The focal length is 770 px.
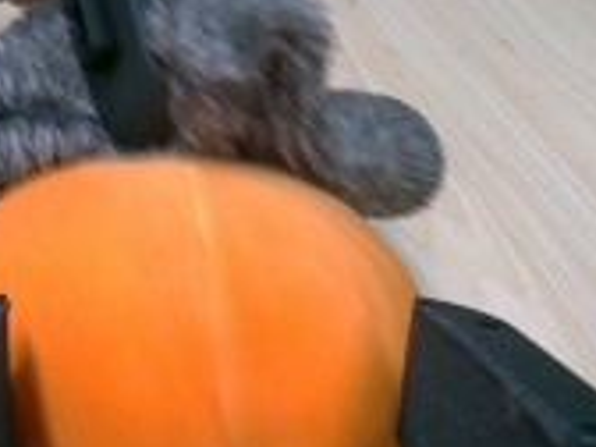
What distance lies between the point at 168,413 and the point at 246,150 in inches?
2.52

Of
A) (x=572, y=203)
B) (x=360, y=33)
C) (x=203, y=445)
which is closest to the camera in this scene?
(x=203, y=445)

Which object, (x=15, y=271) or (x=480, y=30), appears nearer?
(x=15, y=271)

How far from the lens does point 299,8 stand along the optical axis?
5.46 inches

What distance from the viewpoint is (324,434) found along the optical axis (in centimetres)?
9.5

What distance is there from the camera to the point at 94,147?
0.495 ft

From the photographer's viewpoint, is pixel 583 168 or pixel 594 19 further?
pixel 594 19

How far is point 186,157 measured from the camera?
5.42 inches

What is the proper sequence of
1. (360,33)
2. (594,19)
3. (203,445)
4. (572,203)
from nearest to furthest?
(203,445), (572,203), (360,33), (594,19)

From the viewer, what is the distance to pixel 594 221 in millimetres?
330

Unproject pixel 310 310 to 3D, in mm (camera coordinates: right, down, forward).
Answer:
(1, 11, 100)

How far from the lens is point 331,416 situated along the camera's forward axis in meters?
0.096

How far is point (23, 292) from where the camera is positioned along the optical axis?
0.326 feet

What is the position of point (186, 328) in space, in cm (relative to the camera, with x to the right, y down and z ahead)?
(-1.4, 1.3, 9.4)

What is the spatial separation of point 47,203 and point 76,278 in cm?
2.0

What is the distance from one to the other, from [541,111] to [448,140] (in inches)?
2.04

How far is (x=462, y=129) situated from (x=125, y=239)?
0.926 feet

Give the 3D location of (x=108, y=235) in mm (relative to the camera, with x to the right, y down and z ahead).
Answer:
(-25, 2, 102)

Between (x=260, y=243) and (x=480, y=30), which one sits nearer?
(x=260, y=243)

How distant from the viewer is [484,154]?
35.3 cm

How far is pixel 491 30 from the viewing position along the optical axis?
432 mm

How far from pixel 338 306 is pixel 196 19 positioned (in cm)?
5.9
